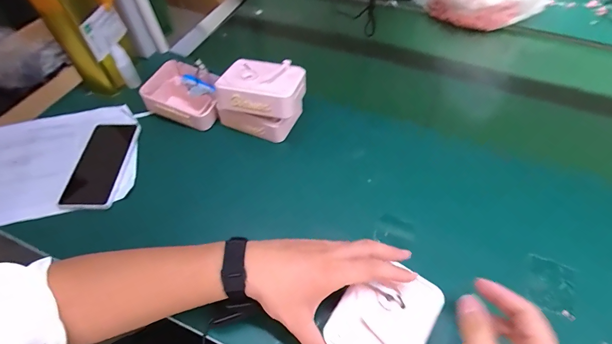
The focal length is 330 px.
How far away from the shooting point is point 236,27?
0.763m

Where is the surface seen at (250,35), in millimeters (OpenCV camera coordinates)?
(-131, -323, 789)

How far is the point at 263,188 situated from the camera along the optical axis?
2.152ft

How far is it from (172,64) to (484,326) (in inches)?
23.01

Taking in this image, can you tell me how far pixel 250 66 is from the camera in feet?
1.696

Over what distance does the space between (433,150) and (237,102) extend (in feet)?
1.034

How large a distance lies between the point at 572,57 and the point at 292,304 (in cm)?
80.2

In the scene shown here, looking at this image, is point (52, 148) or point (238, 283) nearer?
point (238, 283)

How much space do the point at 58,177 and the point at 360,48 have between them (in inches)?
29.40

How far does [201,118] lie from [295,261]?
12.17 inches

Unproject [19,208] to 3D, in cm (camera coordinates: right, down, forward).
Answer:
(-41.7, 5.4, 48.5)

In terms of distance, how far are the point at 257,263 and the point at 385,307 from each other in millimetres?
157

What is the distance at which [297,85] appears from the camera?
1.698 ft

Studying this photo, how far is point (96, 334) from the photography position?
362mm

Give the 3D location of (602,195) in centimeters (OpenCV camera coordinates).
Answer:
(61.6, 5.0, 69.1)

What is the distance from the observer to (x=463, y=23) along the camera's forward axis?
0.784 metres

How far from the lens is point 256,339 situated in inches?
15.37

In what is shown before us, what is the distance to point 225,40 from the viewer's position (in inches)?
30.18

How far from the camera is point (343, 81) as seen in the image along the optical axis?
3.198 feet

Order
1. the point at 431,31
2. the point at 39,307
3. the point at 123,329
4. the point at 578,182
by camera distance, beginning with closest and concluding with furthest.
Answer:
1. the point at 39,307
2. the point at 123,329
3. the point at 578,182
4. the point at 431,31

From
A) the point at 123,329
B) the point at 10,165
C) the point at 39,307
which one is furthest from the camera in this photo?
the point at 10,165

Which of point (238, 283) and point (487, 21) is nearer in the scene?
point (238, 283)

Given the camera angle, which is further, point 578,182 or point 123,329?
point 578,182
